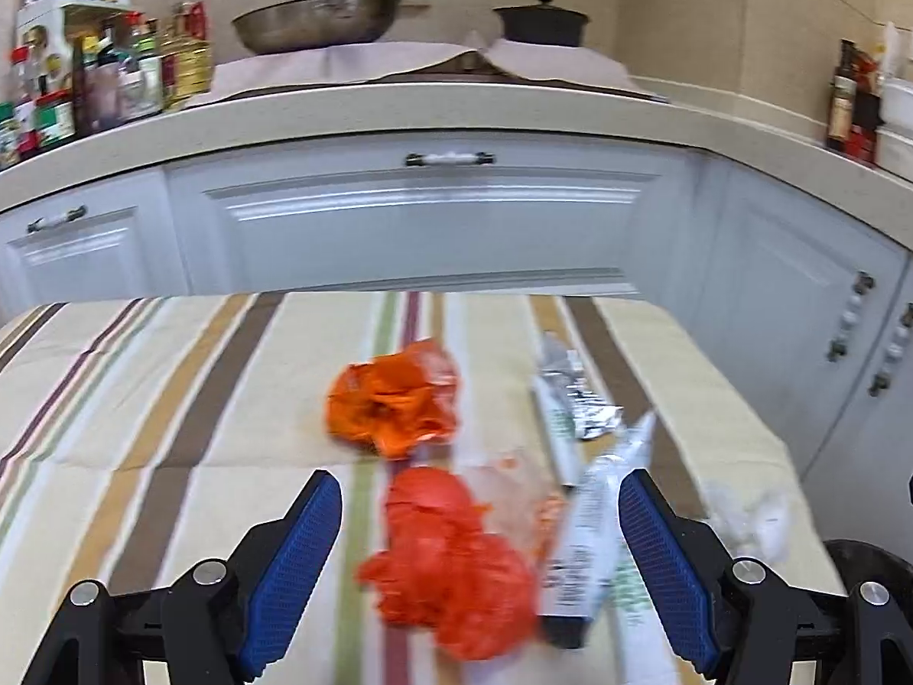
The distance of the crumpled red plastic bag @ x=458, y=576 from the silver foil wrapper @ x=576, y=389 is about 0.160 meters.
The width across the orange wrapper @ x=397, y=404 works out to 0.051 meters.
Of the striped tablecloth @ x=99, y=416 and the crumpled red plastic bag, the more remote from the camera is the striped tablecloth.
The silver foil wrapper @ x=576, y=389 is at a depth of 0.288 meters.
